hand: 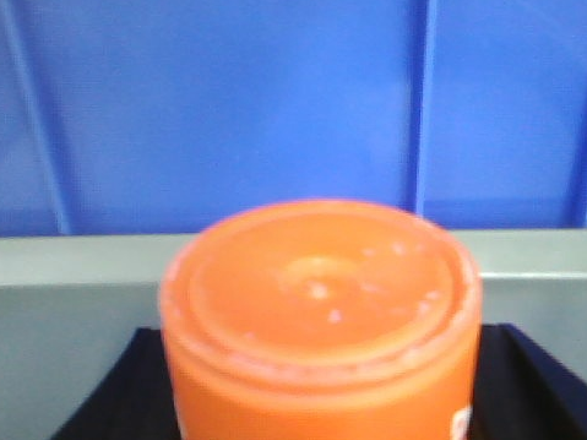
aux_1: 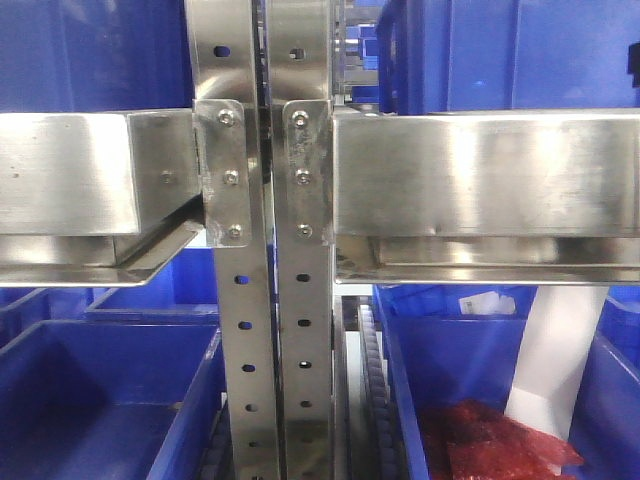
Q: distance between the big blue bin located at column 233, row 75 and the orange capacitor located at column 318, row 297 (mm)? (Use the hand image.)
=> 147
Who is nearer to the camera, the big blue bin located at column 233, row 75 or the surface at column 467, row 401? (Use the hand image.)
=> surface at column 467, row 401
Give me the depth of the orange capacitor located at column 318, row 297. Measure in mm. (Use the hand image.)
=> 79
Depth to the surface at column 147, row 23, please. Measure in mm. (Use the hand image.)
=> 200
